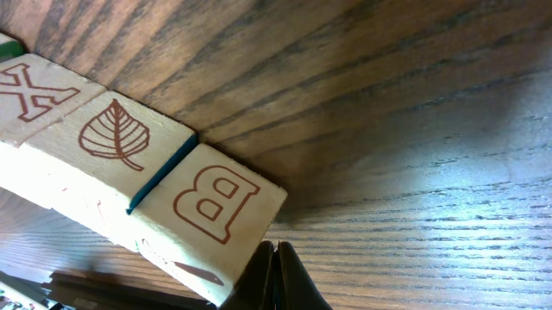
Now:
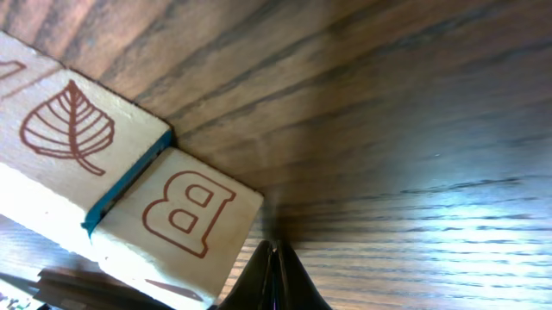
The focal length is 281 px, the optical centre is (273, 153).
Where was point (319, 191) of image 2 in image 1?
[330, 192]
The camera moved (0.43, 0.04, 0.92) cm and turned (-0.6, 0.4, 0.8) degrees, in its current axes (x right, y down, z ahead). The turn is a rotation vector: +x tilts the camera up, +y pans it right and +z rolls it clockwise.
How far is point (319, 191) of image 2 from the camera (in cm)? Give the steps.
Same point in image 1: (330, 192)
Lens distortion: small
With the camera's turn undone = (330, 192) rotated by (0.6, -0.4, -0.8) degrees = (328, 188)
Parallax in x = 328 − 319 = 9 px, too small to triangulate
Depth ≈ 7.1 cm
